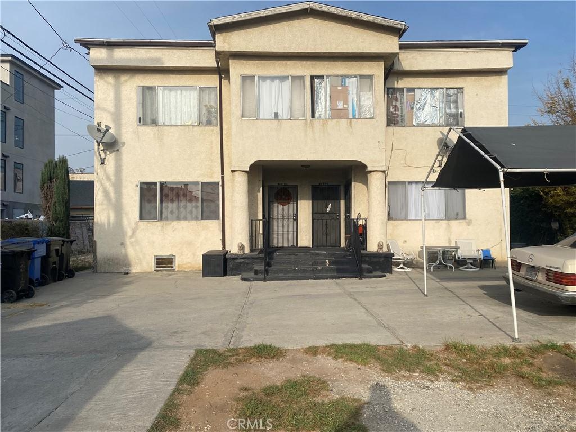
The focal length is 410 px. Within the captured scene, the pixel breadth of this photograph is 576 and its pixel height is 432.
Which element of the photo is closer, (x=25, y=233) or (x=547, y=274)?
(x=547, y=274)

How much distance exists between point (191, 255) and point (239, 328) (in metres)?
6.65

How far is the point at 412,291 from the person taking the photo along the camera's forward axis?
864 cm

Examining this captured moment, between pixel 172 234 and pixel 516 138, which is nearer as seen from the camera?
pixel 516 138

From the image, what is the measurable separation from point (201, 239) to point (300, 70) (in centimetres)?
566

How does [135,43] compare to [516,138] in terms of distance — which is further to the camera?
[135,43]

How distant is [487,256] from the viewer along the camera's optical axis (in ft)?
39.6

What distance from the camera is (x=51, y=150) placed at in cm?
3153

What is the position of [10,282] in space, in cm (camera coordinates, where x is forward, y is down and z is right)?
(831, 134, -560)

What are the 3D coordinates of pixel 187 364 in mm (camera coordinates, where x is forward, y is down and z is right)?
(4605, 1660, -1131)

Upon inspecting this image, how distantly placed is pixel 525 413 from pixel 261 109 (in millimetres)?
9371

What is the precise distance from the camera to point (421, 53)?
1220cm

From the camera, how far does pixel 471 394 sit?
12.7 ft

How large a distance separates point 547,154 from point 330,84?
6659 millimetres

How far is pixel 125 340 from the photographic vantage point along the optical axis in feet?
18.3

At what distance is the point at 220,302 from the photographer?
7988 millimetres

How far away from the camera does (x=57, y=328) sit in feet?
20.7

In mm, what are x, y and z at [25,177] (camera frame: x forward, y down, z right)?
(28062, -2630, -17910)

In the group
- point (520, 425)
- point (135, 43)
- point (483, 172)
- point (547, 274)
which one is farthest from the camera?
point (135, 43)

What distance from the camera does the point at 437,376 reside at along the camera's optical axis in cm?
424

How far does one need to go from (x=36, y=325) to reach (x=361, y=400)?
5.46 meters

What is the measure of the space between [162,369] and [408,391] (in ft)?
8.40

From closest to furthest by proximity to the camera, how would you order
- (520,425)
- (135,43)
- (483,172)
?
(520,425), (483,172), (135,43)
